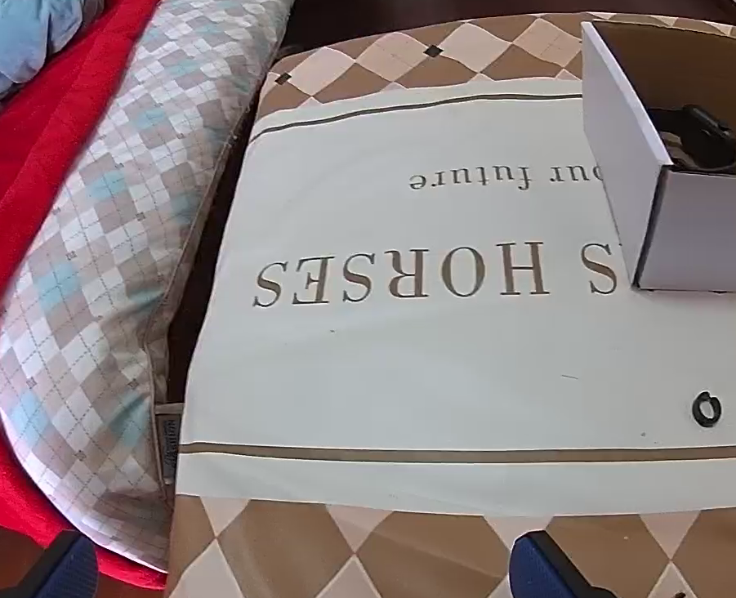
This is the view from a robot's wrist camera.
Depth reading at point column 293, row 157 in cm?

31.1 centimetres.

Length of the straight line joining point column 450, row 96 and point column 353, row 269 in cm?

The distance is about 15.1 centimetres.

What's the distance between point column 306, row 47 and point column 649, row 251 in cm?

The distance is about 142.2 centimetres.

